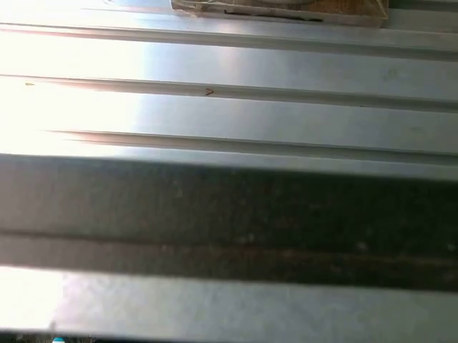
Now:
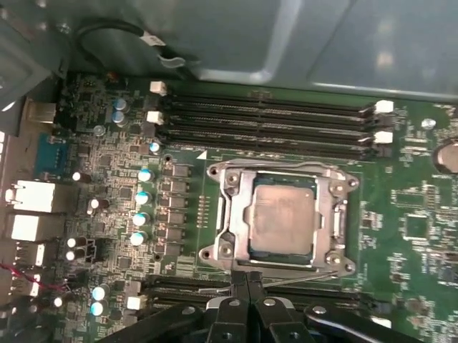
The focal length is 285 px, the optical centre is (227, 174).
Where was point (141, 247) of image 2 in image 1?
out of view
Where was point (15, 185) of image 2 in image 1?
out of view
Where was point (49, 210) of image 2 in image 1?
out of view
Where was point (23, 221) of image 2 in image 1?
out of view
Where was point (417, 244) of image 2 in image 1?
out of view
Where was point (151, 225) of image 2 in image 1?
out of view
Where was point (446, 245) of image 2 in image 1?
out of view
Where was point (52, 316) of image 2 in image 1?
out of view
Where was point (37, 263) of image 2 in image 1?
out of view
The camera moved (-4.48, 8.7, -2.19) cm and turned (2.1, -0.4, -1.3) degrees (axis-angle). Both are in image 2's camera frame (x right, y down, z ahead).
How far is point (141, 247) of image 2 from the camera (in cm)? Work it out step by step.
Match in image 1: out of view, so can't triangulate
Depth by eye ≈ 18.7 cm
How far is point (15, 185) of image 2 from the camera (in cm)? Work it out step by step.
Match in image 1: out of view, so can't triangulate
Depth by eye ≈ 16.1 cm
